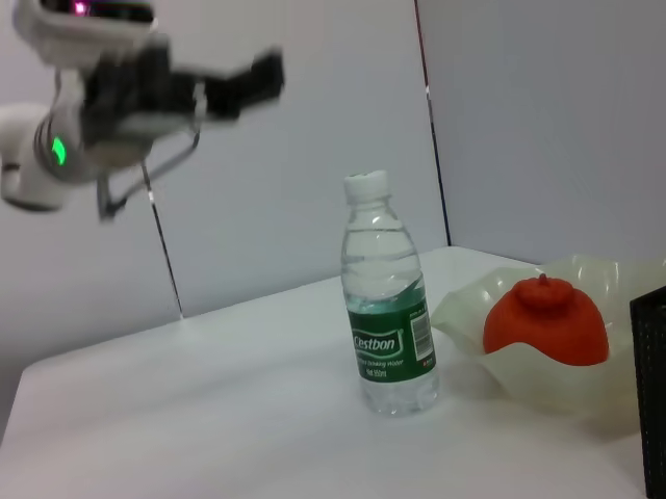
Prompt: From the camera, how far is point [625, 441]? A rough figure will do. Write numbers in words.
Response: three hundred eighty-six millimetres

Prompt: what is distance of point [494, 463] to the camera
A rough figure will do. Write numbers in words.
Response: three hundred ninety millimetres

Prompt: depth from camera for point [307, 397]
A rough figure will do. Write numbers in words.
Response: five hundred thirty millimetres

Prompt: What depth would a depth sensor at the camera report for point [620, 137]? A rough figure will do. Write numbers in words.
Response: six hundred six millimetres

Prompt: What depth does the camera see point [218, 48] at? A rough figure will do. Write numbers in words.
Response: eight hundred four millimetres

